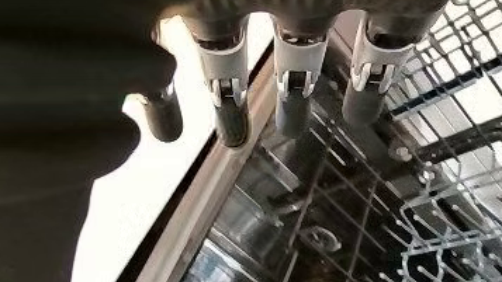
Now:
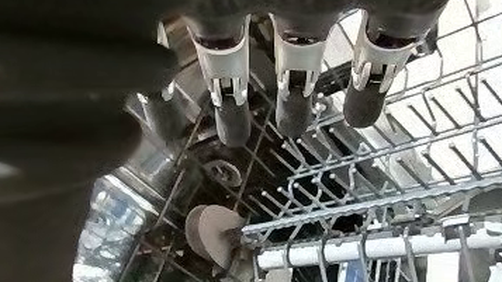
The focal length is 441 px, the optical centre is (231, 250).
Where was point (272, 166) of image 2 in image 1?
[384, 243]
